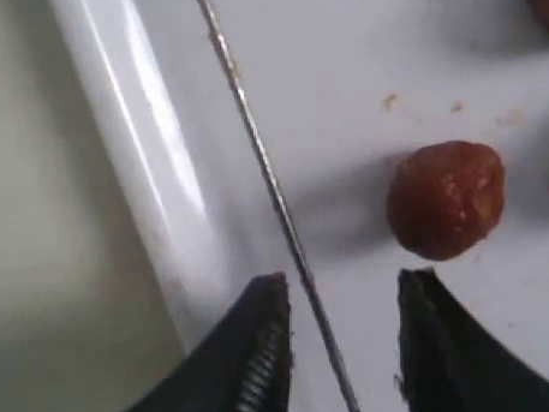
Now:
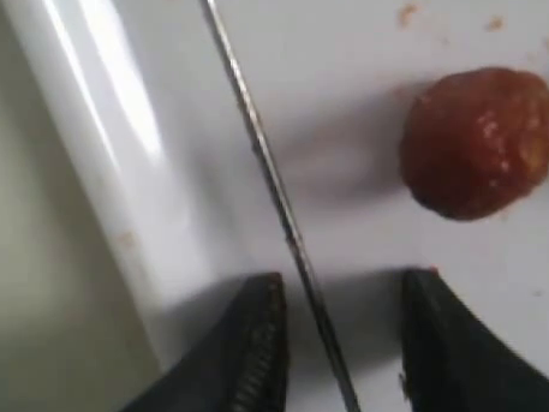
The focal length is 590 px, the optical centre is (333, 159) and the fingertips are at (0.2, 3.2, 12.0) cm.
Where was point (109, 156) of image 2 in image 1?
[163, 216]
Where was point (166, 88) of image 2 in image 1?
[208, 162]
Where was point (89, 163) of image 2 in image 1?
[147, 222]
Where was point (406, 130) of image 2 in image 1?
[392, 190]
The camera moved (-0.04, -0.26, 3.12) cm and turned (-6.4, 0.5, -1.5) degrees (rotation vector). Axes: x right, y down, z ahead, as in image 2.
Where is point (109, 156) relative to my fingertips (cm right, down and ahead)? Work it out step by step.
In image 1: (163, 216)
Lens distortion: small
Without the rotation = (163, 216) rotated by (6.4, -0.5, 1.5) degrees = (158, 145)
Shift in x = 158 − 109 = 49 px
Pixels from centre = 158 − 333 = -175 px
Depth = (focal length × move right − pixels from centre × move ahead) / shift = (590 × (-0.04) − (-175) × 3.12) / 49 = (-23.6 − (-546)) / 49 = 522.4 / 49 = 10.7 cm
Right of the camera = (x − centre x) × depth / focal length = (109 − 333) × 10.7 / 590 = -4.1 cm
Down from the camera = (y − centre y) × depth / focal length = (156 − 159) × 10.7 / 590 = -0.1 cm
Offset = (right, down, depth) − fingertips = (-4.1, -0.1, 10.7) − (0.2, 3.2, 12.0) = (-4.3, -3.3, -1.3) cm
Would the fingertips close on that exact spot? no
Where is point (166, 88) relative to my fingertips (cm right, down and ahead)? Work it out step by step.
In image 1: (208, 162)
Lens distortion: small
Without the rotation = (208, 162) rotated by (6.4, -0.5, 1.5) degrees = (203, 92)
Shift in x = 203 − 166 = 37 px
Pixels from centre = 203 − 333 = -130 px
Depth = (focal length × move right − pixels from centre × move ahead) / shift = (590 × (-0.04) − (-130) × 3.12) / 37 = (-23.6 − (-405.6)) / 37 = 382 / 37 = 10.3 cm
Right of the camera = (x − centre x) × depth / focal length = (166 − 333) × 10.3 / 590 = -2.9 cm
Down from the camera = (y − centre y) × depth / focal length = (88 − 159) × 10.3 / 590 = -1.2 cm
Offset = (right, down, depth) − fingertips = (-2.9, -1.2, 10.3) − (0.2, 3.2, 12.0) = (-3.1, -4.4, -1.7) cm
Would the fingertips close on that exact spot? no
